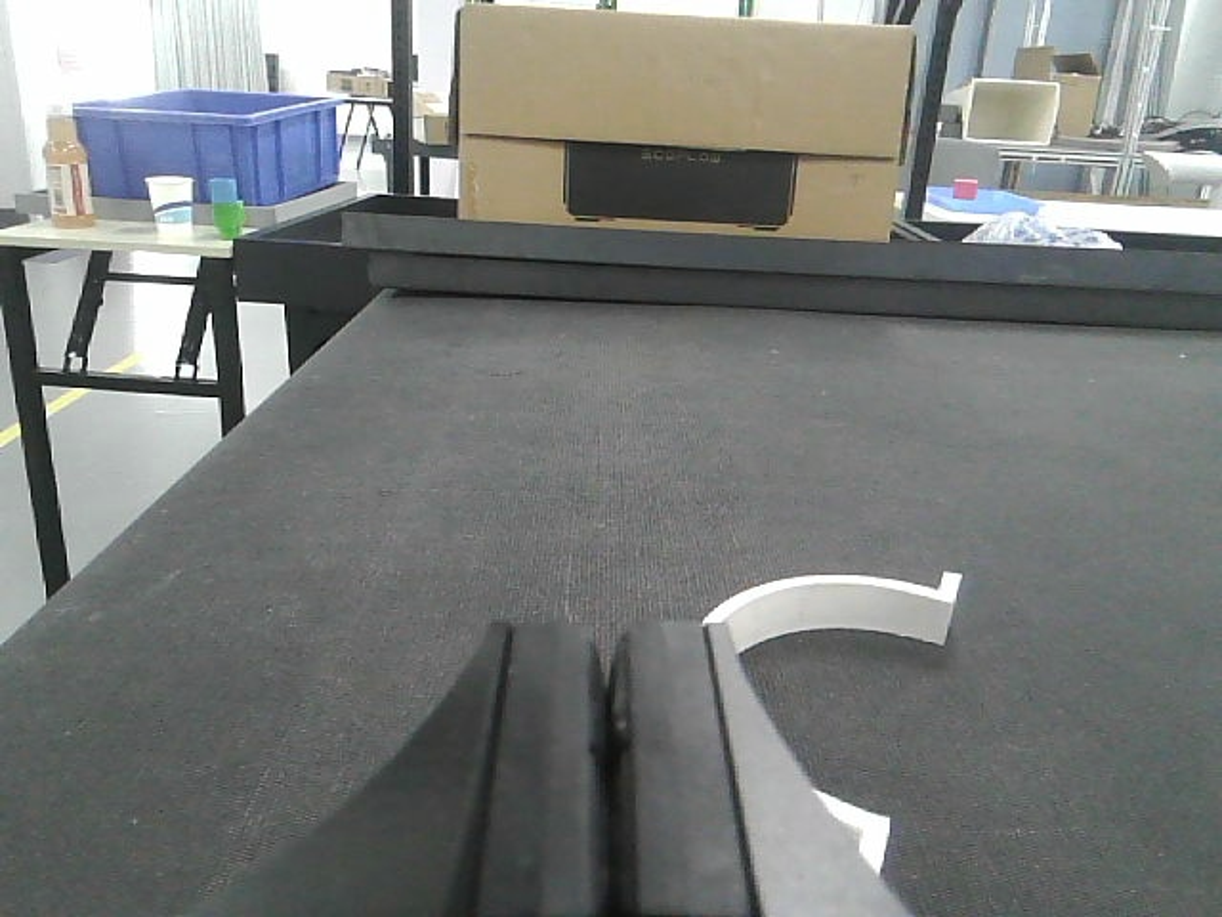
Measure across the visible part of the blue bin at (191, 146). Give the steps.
True size ≈ 42.8 cm
Edges: (81, 142), (339, 152)
Size in pixels = √((339 - 81)² + (152 - 142)²) = 258 px
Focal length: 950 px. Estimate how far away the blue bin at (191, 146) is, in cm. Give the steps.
Distance from the camera = focal length × true size / size in pixels = 950 × 42.8 / 258 = 157.6 cm
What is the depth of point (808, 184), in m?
0.982
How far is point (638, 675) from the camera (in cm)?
9.4
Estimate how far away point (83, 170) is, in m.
1.449
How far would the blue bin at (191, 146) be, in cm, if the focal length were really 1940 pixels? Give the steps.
Distance from the camera = focal length × true size / size in pixels = 1940 × 42.8 / 258 = 321.8 cm
